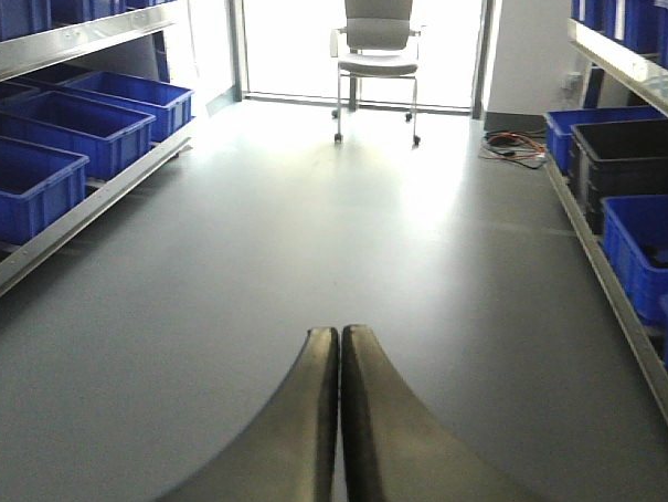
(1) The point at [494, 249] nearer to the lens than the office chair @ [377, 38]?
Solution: Yes.
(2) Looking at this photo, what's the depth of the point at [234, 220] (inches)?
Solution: 90.4 inches.
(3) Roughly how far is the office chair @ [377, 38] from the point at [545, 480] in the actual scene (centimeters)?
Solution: 272.6 centimeters.
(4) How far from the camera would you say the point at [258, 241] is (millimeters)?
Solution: 2132 millimeters.
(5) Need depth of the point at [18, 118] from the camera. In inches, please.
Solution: 78.6 inches.
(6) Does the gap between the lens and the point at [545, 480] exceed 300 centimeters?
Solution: No.
